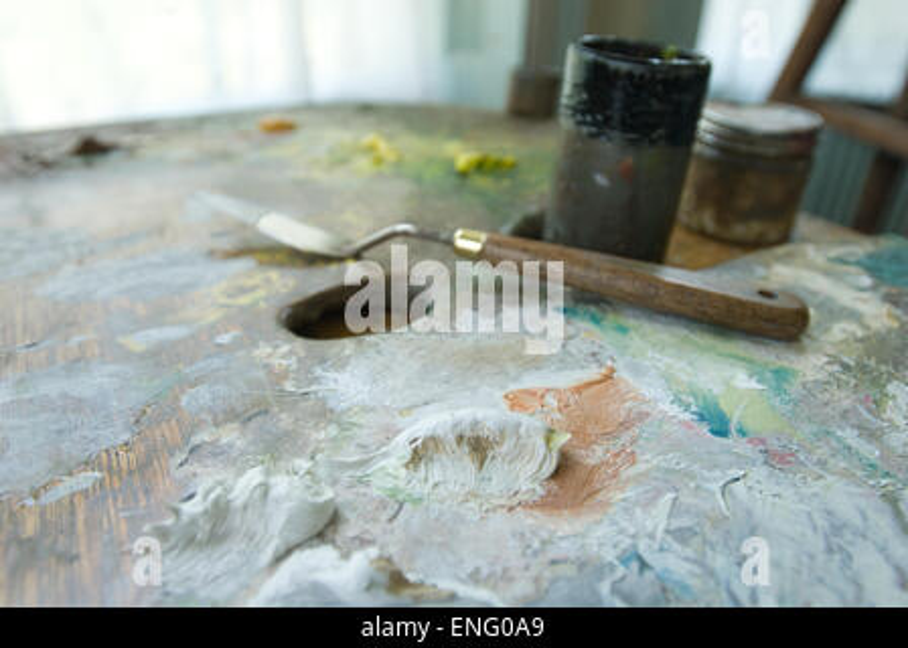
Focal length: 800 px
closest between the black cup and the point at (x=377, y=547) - The point at (x=377, y=547).
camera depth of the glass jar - 45.3 centimetres.
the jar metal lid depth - 44.4 centimetres.
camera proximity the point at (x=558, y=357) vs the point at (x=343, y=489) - The point at (x=343, y=489).
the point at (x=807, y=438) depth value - 30.6 centimetres.
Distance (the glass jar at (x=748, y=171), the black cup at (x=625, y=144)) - 10.4 centimetres.
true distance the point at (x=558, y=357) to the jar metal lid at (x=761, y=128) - 20.0 centimetres.
